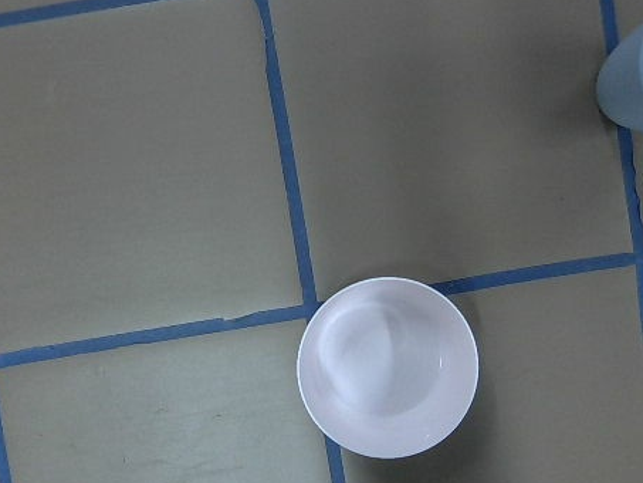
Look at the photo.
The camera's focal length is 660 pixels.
Seen from the camera, the spot at <102, 479> lies at a depth of 47.0 cm.
The spot at <456, 451> lies at a distance from the spot at <118, 74> of about 36.2 cm.
The spot at <91, 286> has a depth from the camera of 47.2 cm.
Looking through the camera, the spot at <429, 402> is about 46.2 cm away.
The spot at <118, 74> appears at a camera distance of 47.4 cm.
